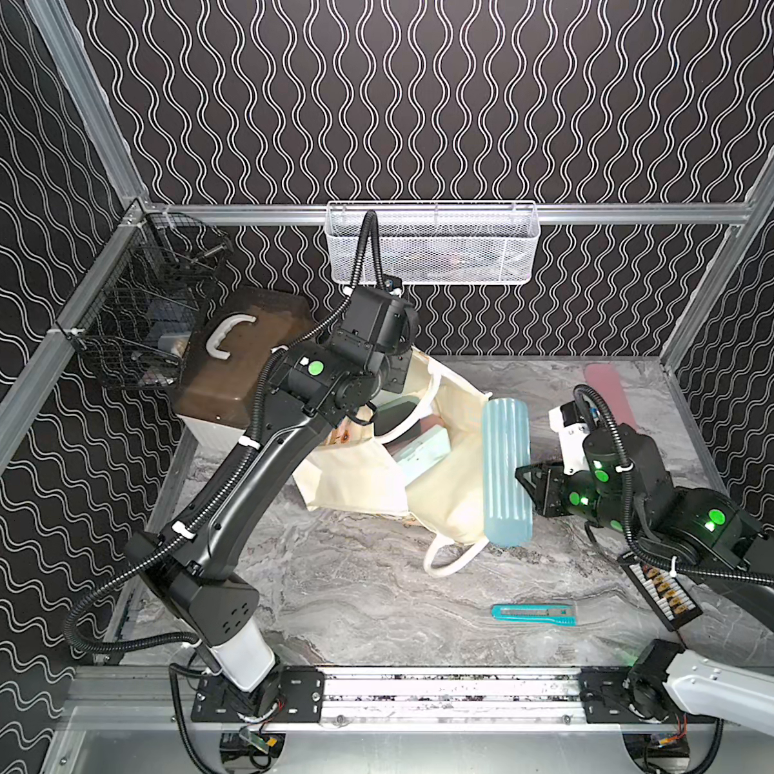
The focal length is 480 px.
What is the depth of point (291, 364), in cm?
48.0
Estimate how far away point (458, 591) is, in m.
0.867
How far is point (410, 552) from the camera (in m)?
0.910
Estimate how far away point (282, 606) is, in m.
0.851
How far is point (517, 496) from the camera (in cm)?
69.7
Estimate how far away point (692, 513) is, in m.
0.472
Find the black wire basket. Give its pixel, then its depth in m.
(167, 264), 1.004 m
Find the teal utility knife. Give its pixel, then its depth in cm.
(555, 613), 83.4 cm
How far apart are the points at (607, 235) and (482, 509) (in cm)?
66.1
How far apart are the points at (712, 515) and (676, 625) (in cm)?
46.6
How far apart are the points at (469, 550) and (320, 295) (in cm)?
67.2
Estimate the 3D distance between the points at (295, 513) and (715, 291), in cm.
103.0
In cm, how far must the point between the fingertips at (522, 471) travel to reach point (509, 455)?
3.0
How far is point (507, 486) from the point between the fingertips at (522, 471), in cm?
3.3
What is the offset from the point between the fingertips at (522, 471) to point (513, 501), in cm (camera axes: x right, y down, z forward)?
-1.4, 4.4, 0.1
